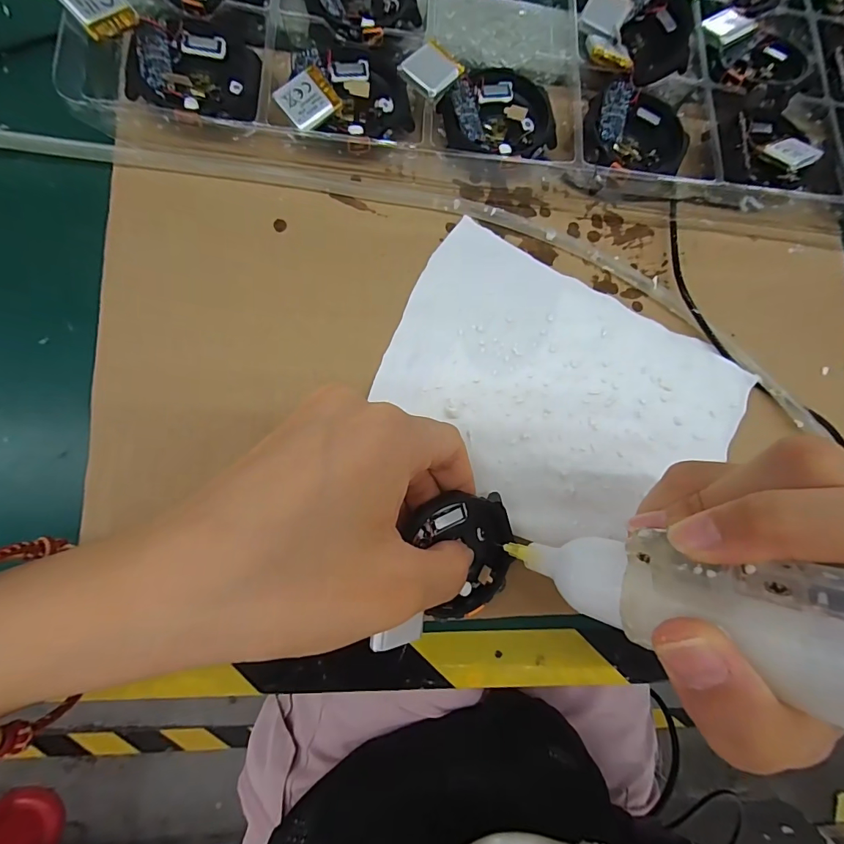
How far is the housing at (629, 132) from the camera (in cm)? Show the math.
Endpoints: (583, 136), (688, 136)
Physical size ~ 5.3 cm
Apparent size = 688 - 583 = 105 px
Focal length ~ 420 px
Distance from the camera = focal length * physical size / apparent size = 420 * 5.3 / 105 = 21.2 cm
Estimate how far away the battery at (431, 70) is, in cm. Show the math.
Endpoints: (412, 52), (449, 87)
Physical size ~ 2.2 cm
Apparent size = sqrt((449 - 412)**2 + (87 - 52)**2) = 51 px
Distance from the camera = focal length * physical size / apparent size = 420 * 2.2 / 51 = 18.1 cm
